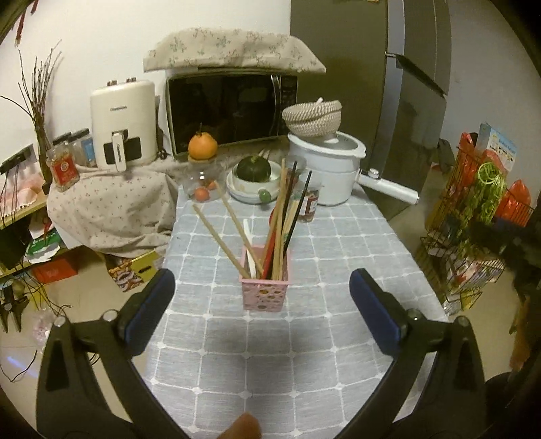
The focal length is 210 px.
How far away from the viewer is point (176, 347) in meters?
0.27

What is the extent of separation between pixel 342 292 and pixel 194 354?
0.30 meters

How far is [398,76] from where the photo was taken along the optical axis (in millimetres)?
454

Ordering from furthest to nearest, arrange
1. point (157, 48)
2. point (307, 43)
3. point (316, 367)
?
1. point (307, 43)
2. point (157, 48)
3. point (316, 367)

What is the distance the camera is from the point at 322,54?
2.223 ft

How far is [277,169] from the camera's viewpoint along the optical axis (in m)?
0.62

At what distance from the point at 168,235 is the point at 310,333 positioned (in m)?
0.58

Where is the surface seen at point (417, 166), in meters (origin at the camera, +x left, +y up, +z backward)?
(-0.869, 0.260, -0.899)

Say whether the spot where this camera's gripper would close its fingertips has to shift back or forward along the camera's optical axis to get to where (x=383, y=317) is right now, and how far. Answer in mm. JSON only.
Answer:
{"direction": "back", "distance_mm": 62}

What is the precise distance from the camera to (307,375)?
242mm

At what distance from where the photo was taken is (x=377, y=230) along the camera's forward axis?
20.33 inches

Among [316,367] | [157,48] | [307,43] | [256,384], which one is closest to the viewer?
[256,384]

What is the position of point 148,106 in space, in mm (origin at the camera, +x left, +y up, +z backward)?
(364, 341, -533)

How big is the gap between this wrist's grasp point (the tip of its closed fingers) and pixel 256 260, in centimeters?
20.3

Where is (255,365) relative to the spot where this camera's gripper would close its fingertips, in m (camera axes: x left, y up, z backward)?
(0.009, -0.200, -0.127)

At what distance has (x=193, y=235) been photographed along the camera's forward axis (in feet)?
1.58

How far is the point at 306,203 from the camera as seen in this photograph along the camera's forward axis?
0.51 m

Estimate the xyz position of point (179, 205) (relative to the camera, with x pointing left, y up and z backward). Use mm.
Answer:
(248, 22, -593)

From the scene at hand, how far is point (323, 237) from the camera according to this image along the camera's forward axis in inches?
19.55

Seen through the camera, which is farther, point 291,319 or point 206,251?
point 206,251

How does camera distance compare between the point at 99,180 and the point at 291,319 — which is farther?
the point at 99,180

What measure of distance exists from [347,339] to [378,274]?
17.9cm

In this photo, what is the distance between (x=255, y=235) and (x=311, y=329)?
0.26 m

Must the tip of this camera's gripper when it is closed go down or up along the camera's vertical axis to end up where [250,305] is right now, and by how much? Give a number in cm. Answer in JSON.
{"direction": "down", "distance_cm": 12.4}

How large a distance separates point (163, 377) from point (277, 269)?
0.26 meters

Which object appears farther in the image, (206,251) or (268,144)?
(268,144)

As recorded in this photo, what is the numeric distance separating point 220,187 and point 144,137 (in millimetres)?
306
